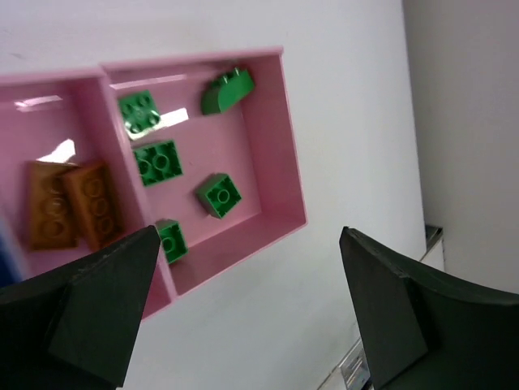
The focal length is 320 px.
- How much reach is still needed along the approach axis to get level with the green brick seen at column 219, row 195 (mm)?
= 120
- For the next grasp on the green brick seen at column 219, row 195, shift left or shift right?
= left
